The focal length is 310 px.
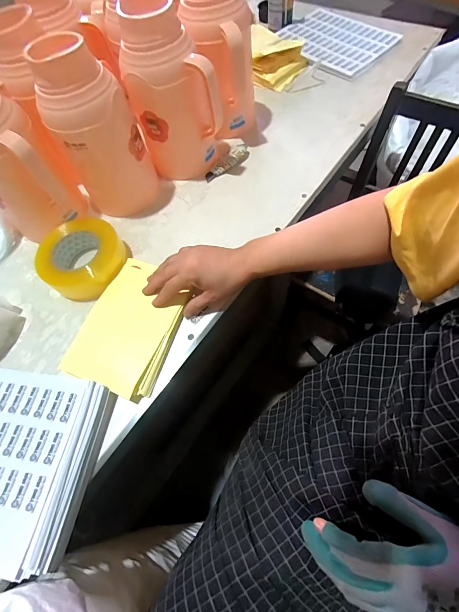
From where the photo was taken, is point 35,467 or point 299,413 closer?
point 35,467

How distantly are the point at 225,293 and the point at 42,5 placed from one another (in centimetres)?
62.7

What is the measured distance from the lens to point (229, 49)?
1.703 feet

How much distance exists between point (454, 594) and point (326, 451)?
6.43 inches

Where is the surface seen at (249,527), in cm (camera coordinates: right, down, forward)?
(2.5, 27.1, 37.6)

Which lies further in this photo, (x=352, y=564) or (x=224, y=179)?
(x=224, y=179)

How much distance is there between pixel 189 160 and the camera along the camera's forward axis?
62.1 centimetres

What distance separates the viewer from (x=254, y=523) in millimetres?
378

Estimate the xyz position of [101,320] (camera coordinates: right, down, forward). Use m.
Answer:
(-0.204, 0.023, 0.489)

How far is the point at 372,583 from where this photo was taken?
26.2cm

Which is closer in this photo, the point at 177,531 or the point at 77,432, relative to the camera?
the point at 77,432

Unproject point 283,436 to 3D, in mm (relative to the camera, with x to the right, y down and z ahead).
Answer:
(80, 194, 456)

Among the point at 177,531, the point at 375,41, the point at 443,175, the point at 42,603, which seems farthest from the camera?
the point at 375,41

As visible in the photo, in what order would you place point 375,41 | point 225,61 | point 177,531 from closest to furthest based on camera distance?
point 225,61 → point 177,531 → point 375,41

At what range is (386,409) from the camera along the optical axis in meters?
0.356

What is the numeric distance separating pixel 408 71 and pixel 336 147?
33.4 cm

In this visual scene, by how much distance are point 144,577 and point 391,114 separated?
92.5 centimetres

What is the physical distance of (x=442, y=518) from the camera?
10.90 inches

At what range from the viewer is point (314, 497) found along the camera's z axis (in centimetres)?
35.9

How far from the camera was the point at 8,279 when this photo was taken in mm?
551

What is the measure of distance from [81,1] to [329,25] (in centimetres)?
62.0

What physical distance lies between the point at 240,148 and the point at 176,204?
0.180 m

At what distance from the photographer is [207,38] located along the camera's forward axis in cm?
51.7
